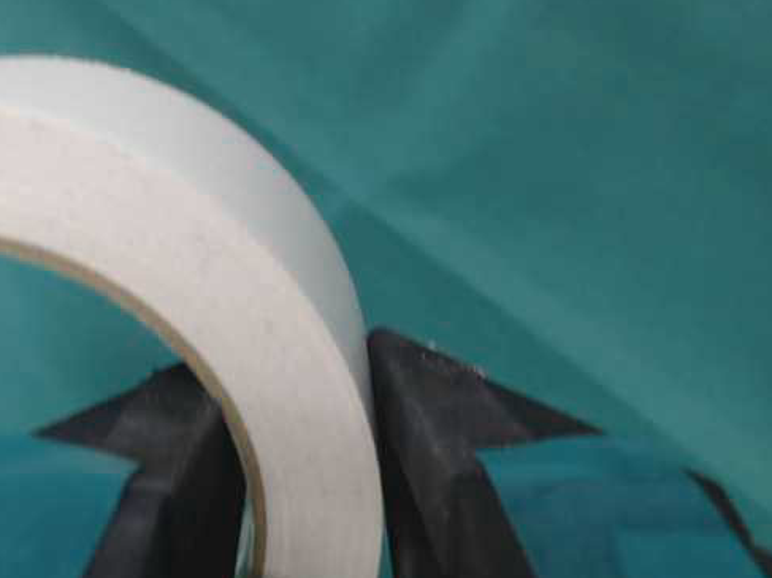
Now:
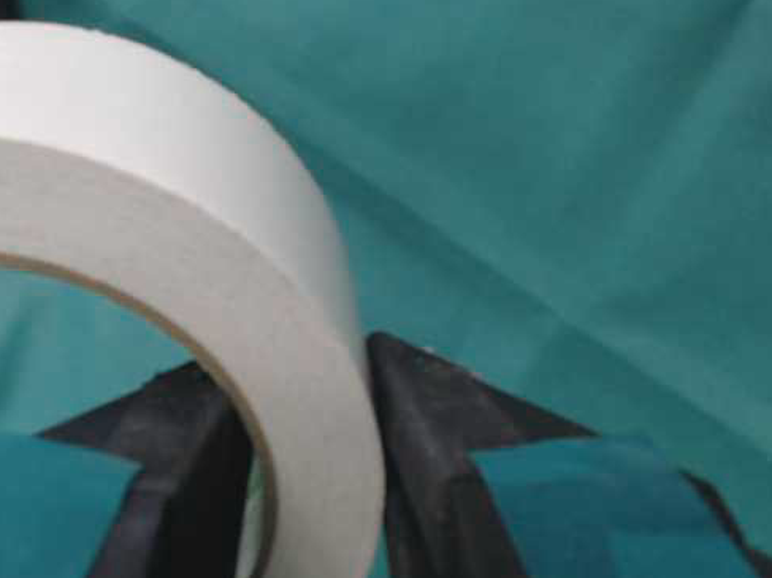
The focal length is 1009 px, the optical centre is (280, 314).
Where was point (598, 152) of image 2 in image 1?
[394, 22]
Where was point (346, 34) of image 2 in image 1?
out of view
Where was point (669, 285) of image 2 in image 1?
[455, 167]
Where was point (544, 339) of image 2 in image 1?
[328, 215]
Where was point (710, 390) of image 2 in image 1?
[487, 274]
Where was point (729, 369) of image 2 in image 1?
[507, 254]
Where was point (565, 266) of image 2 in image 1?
[353, 141]
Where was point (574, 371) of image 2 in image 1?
[356, 249]
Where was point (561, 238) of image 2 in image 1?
[352, 110]
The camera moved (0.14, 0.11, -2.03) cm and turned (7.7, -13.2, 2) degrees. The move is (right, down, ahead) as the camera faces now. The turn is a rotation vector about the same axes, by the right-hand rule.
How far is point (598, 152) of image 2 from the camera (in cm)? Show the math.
Match in image 1: (394, 22)
Lens distortion: small
Without the rotation = (394, 22) rotated by (-7.7, 13.2, -2) degrees = (625, 145)
Parallax in x = 625 - 598 = 27 px
Pixels from centre = 625 - 280 = 345 px
Depth = (focal length × move right - pixels from centre × move ahead) / parallax = (1009 × 0.14 - 345 × (-2.03)) / 27 = (141.26 - (-700.35)) / 27 = 841.61 / 27 = 31.2 cm
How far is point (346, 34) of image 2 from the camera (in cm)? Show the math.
Match in image 1: out of view, so can't triangulate
Depth by eye ≈ 38.5 cm
